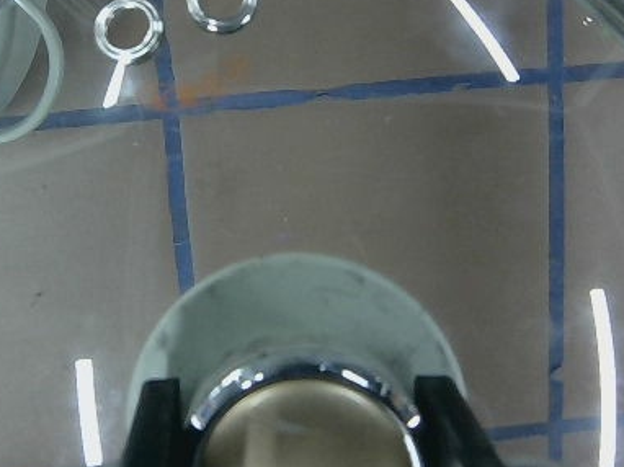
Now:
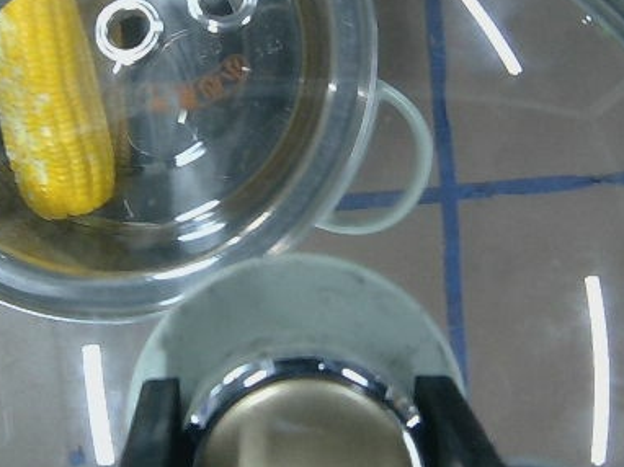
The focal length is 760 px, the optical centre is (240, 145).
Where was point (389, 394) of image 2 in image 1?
moved
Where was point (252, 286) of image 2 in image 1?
moved
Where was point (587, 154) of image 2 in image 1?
[308, 69]
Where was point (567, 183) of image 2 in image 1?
[289, 99]
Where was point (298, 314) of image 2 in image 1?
moved
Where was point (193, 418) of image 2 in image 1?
moved
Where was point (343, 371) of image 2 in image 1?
moved
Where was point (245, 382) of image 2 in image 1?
moved
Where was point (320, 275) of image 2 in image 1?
moved
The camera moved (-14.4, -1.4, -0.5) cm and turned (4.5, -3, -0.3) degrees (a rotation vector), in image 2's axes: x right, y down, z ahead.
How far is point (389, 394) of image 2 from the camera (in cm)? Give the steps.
Match in image 1: it moved, so can't triangulate
Depth by eye ≈ 13.3 cm
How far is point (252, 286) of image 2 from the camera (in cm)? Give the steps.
Match in image 1: it moved, so can't triangulate
Depth by eye ≈ 15.6 cm
